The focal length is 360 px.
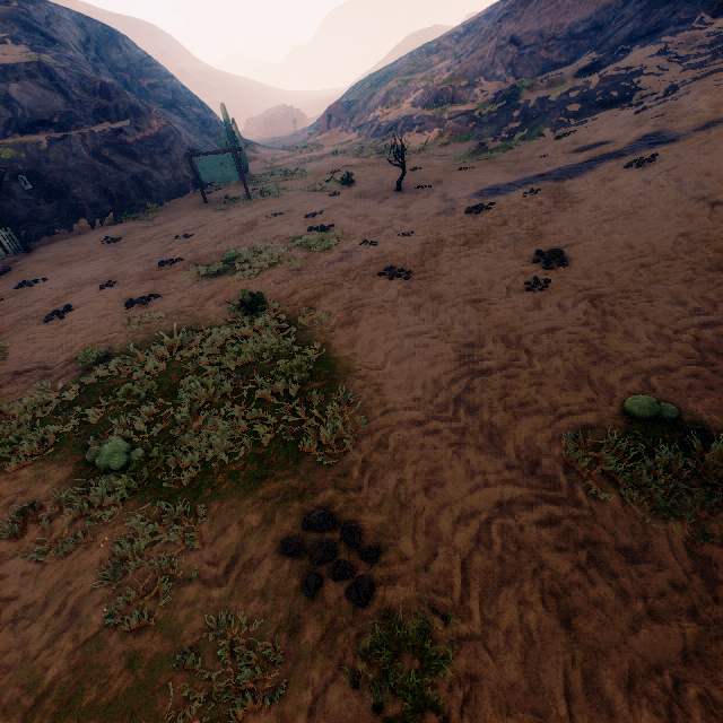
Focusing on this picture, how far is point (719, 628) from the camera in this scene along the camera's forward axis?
2369 mm

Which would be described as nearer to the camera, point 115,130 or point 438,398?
point 438,398

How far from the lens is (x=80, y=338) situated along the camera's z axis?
730cm

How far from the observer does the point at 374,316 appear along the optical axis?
20.9 ft

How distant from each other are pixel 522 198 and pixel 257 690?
11614mm

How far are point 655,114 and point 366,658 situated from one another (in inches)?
666

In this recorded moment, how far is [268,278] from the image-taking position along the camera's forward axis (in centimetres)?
858

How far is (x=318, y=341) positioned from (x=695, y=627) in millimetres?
5063

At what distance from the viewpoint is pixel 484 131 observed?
20.5 meters

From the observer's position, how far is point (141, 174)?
1884 cm

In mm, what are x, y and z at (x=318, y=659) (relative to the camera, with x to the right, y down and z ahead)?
(-305, 2089, 2537)

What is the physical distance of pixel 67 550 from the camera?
352 cm

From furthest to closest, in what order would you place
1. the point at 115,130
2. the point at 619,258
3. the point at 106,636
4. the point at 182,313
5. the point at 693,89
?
the point at 115,130
the point at 693,89
the point at 182,313
the point at 619,258
the point at 106,636

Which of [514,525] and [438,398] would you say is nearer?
[514,525]

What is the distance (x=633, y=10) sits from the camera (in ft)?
63.1

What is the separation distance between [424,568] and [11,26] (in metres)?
36.9

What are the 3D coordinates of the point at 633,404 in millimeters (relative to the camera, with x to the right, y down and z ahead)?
(2830, 453, 3766)

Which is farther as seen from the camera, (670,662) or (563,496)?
(563,496)

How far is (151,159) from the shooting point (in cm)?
1972

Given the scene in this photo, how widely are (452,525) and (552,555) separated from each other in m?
0.79

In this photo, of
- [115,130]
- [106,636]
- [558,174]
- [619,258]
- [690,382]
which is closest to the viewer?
[106,636]

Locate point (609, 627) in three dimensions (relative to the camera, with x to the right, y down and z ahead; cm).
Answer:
(169, 181, 246)

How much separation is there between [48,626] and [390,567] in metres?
2.87
